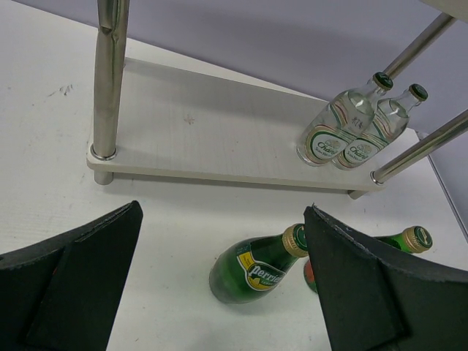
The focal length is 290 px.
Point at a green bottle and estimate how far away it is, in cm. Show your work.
Location: (249, 270)
Endpoints: (251, 238), (268, 292)
Size in the image = sqrt((268 - 251)**2 + (292 - 238)**2) = 57 px
Actual size ~ 5.9 cm
Depth = focal length * actual size / size in the image = 290 * 5.9 / 57 = 30.0 cm
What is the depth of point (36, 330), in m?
0.073
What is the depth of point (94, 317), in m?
0.103
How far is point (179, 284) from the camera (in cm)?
36.6
